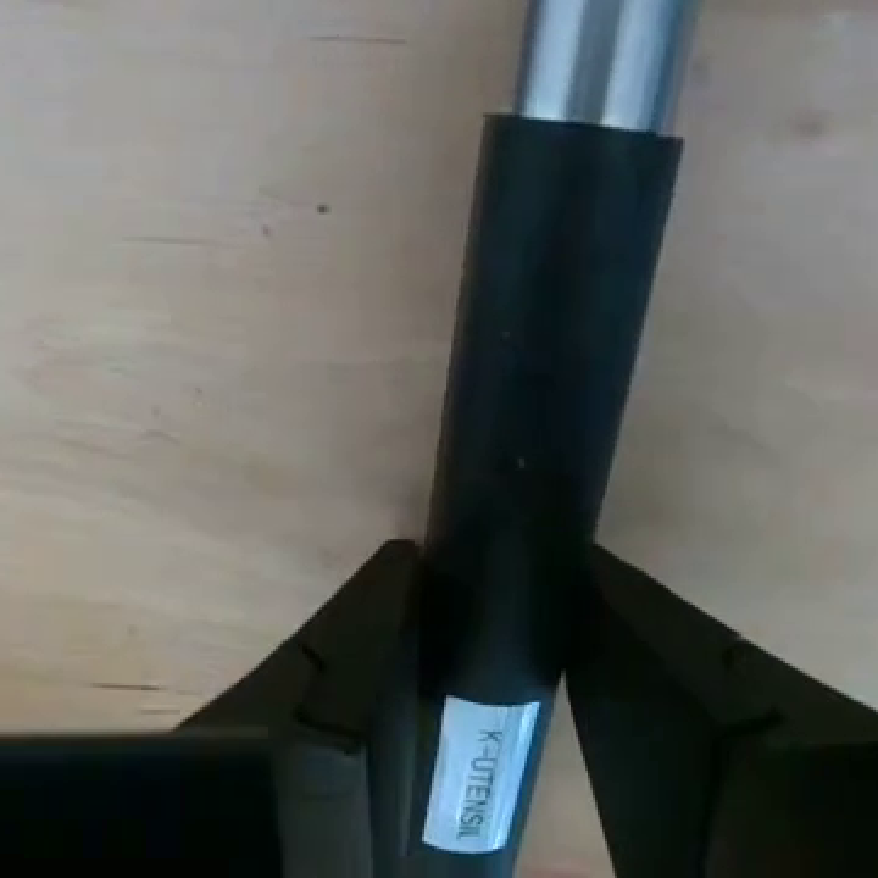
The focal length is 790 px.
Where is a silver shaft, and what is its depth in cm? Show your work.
Pixel: (606, 57)
Endpoints: (524, 49), (679, 67)
Apparent span = √((679 − 524)² + (67 − 49)²) = 156 px
Real span ≈ 1.4 cm
Depth = focal length × real span / apparent span = 790 × 1.4 / 156 = 7.1 cm
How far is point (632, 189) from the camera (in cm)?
7.4
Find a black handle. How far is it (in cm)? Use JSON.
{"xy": [525, 608], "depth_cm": 8.7}
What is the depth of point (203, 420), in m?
0.10
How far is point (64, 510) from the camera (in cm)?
10.8
